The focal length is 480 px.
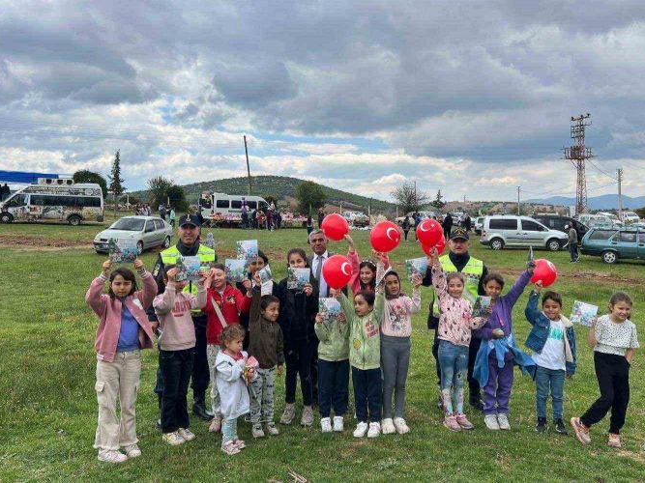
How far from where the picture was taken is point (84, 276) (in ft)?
49.0

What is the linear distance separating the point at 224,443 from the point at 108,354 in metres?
1.41

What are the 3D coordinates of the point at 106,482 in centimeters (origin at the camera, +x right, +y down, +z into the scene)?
(-188, 211, 425)

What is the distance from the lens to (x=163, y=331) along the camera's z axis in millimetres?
4925

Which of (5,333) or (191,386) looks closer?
(191,386)

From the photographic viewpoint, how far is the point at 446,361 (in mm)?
5201

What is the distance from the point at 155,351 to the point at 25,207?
2933 cm

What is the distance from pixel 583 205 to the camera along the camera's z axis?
6304 centimetres

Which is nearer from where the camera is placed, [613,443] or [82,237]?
[613,443]

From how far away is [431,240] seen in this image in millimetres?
5253

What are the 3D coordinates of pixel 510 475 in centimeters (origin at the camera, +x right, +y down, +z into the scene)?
(169, 211, 425)

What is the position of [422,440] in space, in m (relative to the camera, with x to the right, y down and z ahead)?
(1.03, 2.05, 4.89)

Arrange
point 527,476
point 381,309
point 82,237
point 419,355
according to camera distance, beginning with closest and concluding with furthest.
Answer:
point 527,476 → point 381,309 → point 419,355 → point 82,237

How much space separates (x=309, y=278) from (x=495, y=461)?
2.61 meters

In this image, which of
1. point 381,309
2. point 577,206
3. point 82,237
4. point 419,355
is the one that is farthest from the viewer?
point 577,206

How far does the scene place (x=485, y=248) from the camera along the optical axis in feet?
82.9

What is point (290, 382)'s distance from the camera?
547 cm

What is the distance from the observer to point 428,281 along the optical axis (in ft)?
17.6

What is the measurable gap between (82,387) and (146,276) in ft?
9.86

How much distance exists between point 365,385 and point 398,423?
0.56m

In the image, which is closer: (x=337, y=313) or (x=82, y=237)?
(x=337, y=313)

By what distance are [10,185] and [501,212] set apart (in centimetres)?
6483

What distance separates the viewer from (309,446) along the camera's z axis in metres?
4.82
